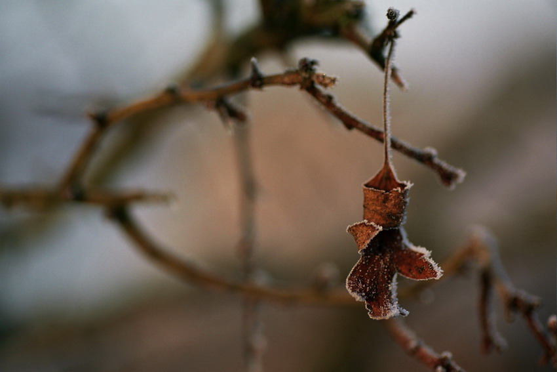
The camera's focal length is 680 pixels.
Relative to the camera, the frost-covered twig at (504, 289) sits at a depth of 8 in.
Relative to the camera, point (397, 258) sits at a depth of 6 in.
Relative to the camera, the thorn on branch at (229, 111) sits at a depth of 7 in.
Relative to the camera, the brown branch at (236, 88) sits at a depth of 7 in.
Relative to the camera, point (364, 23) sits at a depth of 8 in.
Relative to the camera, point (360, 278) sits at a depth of 6 in.
